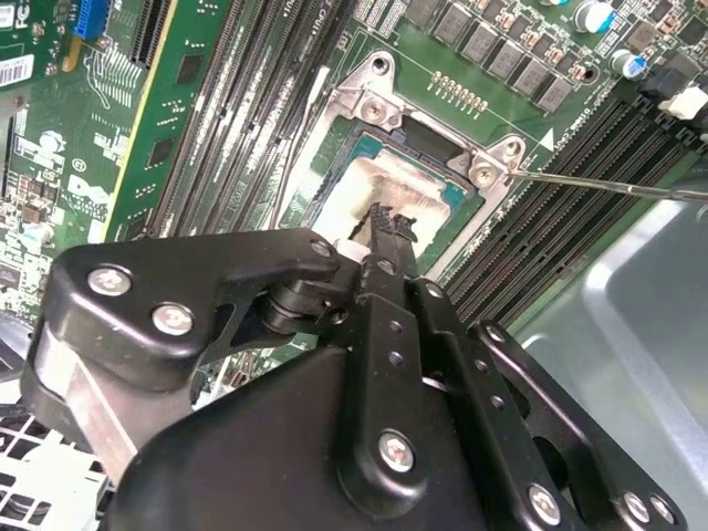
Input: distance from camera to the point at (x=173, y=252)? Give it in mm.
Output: 83 mm
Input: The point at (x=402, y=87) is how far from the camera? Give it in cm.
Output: 14.8 cm
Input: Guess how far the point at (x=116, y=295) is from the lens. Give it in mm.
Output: 67 mm
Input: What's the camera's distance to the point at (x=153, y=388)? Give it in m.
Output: 0.066 m
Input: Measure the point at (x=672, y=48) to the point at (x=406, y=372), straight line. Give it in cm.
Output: 14.1 cm
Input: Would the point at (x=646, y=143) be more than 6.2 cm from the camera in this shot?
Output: Yes
